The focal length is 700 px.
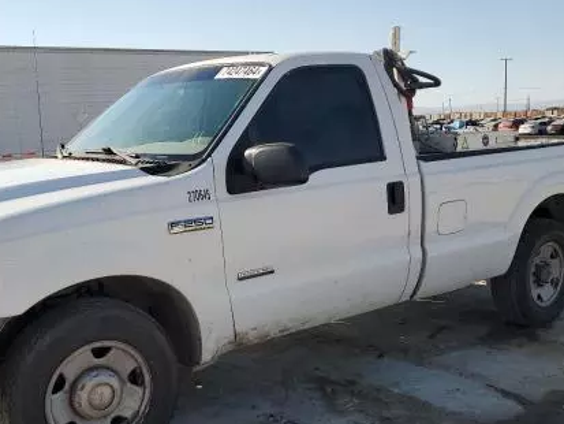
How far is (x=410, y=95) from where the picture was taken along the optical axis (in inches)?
195

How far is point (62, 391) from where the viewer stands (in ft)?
10.3

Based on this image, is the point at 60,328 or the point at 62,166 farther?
the point at 62,166

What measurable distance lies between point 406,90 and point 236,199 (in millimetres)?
1791

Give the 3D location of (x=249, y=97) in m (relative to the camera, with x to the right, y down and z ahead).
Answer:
(-0.18, -0.63, 3.88)

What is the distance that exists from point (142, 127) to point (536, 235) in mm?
3168

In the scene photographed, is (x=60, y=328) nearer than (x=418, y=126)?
Yes

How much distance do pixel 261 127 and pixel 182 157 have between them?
19.3 inches

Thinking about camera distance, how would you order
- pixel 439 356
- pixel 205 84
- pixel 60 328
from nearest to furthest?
1. pixel 60 328
2. pixel 205 84
3. pixel 439 356

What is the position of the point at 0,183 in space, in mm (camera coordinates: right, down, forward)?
(-1397, -141, 3383)

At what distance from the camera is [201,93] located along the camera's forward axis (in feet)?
13.7

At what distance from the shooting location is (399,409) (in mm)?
4149

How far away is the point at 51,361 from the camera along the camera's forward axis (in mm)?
3001

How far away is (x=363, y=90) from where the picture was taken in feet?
14.6

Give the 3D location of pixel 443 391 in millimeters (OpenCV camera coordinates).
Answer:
(1001, 1122, 4427)

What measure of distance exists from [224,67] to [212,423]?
213cm

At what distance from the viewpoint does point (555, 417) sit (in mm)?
4069

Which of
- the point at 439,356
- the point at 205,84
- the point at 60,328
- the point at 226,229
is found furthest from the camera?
the point at 439,356

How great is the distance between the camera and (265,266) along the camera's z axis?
377 cm

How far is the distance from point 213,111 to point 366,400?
1.97 meters

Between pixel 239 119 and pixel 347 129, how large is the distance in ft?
2.62

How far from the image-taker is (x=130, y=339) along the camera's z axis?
3254mm
